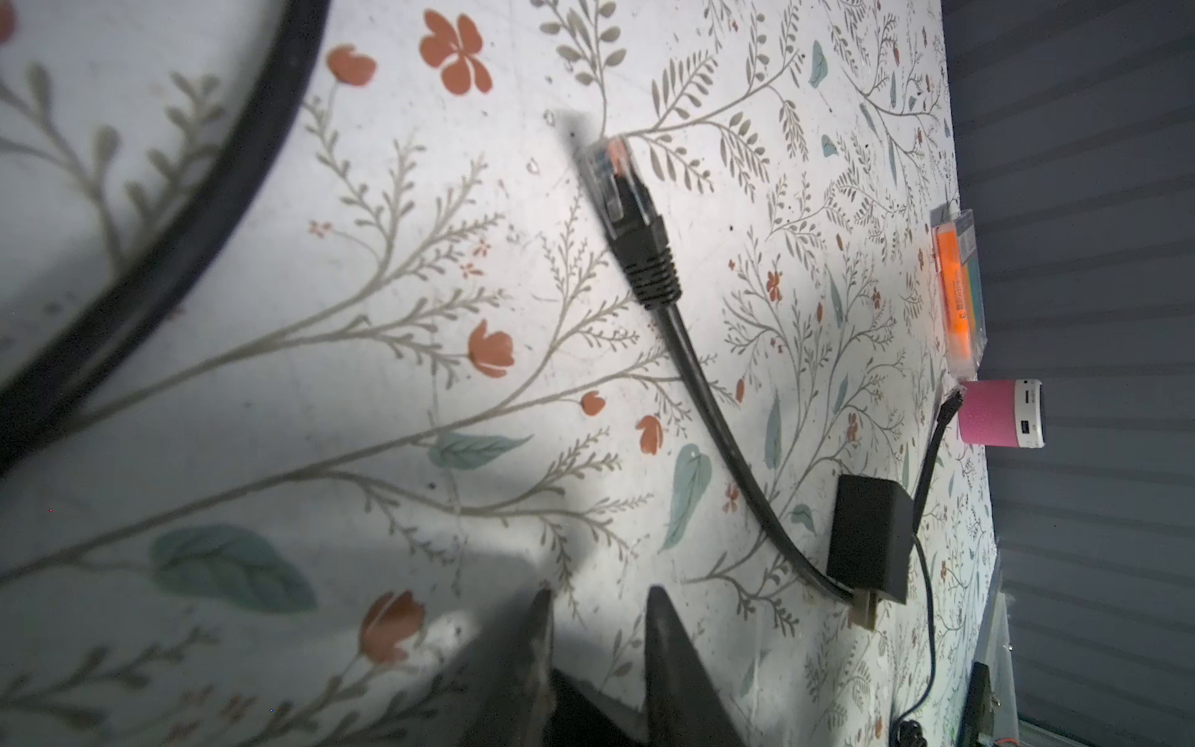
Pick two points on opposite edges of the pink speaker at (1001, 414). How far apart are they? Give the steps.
Physical span ≈ 6.0 cm
Opposite edges: (1001, 380), (1001, 446)
Apparent span = 446 - 380 = 66 px
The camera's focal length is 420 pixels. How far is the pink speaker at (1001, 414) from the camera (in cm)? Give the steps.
Depth = focal length · physical span / apparent span = 420 · 6.0 / 66 = 38.2 cm
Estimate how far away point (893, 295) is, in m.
0.30
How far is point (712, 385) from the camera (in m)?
0.15
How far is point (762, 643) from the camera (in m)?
0.16
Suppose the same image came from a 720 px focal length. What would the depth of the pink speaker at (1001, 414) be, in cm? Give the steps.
Depth = focal length · physical span / apparent span = 720 · 6.0 / 66 = 65.5 cm
